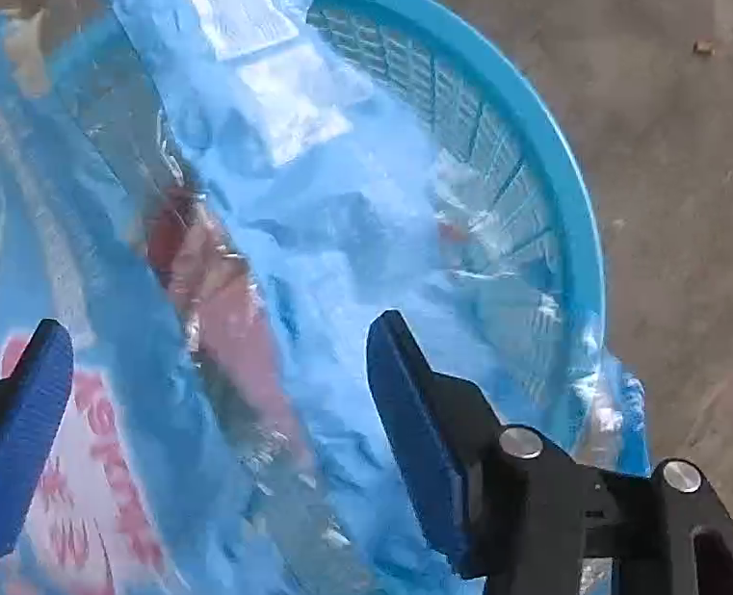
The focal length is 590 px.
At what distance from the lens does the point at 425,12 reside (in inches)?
6.33

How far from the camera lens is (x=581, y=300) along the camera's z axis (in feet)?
0.498

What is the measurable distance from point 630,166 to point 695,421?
16.8 centimetres

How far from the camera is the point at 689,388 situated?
340 millimetres

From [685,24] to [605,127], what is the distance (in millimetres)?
102

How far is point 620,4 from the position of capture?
346mm

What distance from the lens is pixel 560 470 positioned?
7.9 cm

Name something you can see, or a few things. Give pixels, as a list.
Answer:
- round blue mesh basket (529, 126)
- blue plastic bag (222, 221)

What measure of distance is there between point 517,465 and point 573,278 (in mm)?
85

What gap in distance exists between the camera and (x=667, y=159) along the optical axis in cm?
34.2

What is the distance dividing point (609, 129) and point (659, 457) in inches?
8.26

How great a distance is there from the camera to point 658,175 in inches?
13.53

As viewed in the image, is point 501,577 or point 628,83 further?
point 628,83

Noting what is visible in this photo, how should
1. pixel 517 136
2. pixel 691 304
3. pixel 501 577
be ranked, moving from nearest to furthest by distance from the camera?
pixel 501 577 → pixel 517 136 → pixel 691 304

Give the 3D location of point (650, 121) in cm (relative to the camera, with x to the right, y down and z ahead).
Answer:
(19.1, -10.1, 34.4)

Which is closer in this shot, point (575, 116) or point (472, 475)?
point (472, 475)

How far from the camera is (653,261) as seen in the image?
0.345m

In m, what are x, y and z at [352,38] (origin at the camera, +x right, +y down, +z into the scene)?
(-0.002, -0.083, 0.180)
